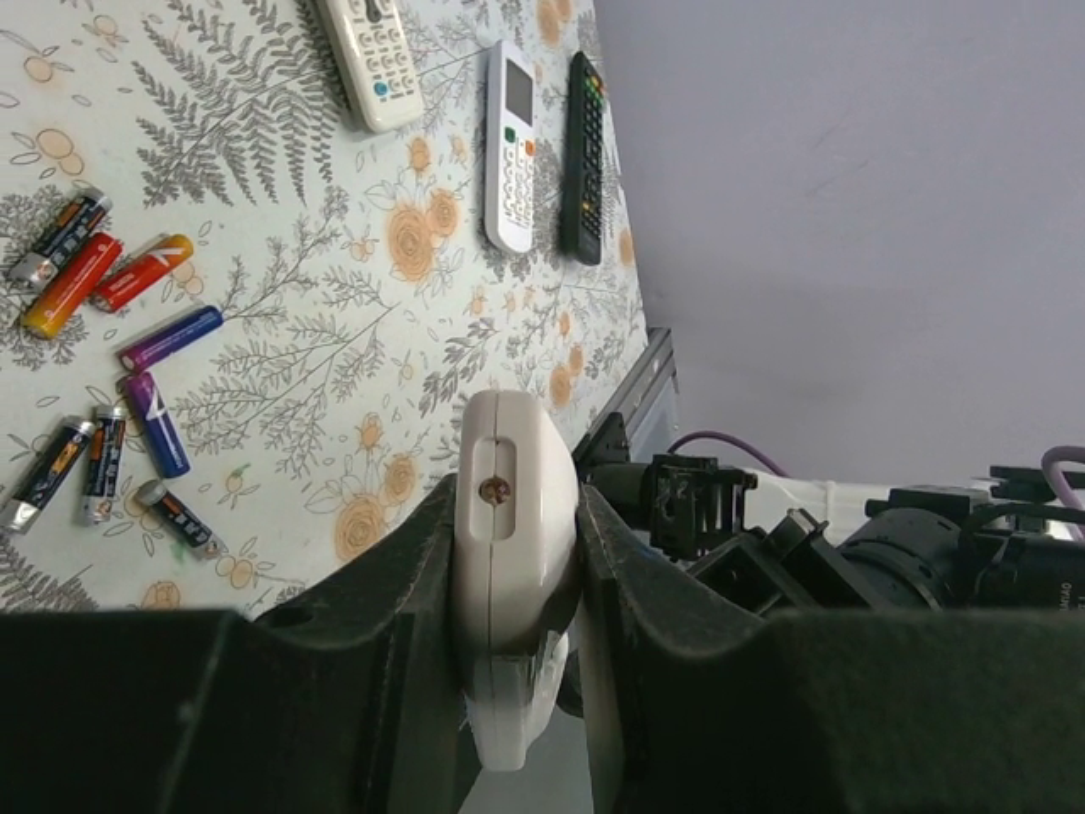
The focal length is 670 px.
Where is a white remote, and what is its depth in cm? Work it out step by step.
Position in the image: (511, 97)
Endpoints: (508, 251), (513, 43)
Span in pixels = √((513 − 508)² + (251 − 43)²) = 208 px
True span ≈ 14.7 cm
Distance = focal length × true span / span in pixels = 670 × 14.7 / 208 = 47.4 cm
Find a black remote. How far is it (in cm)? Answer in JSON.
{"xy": [582, 199], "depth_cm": 56.4}
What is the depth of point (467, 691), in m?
0.12
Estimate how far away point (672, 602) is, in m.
0.08
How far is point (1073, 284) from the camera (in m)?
0.62
